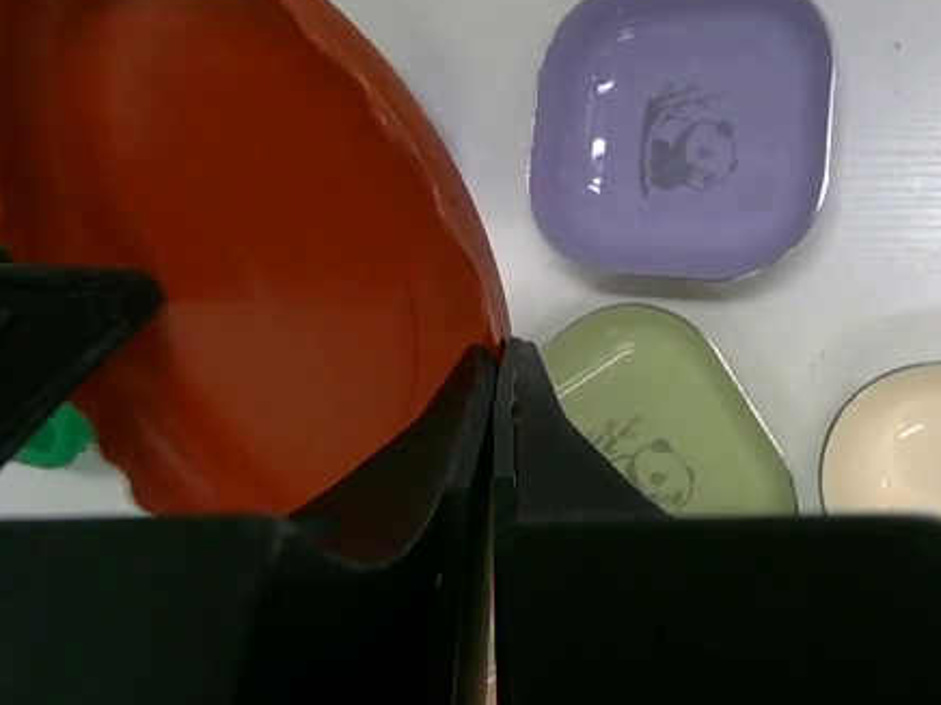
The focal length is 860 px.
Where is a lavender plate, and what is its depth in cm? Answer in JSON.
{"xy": [687, 85], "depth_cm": 42.2}
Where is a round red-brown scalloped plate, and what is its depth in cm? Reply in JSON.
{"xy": [188, 121], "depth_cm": 19.3}
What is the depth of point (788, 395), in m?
0.384
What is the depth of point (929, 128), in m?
0.371
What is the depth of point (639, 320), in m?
0.395
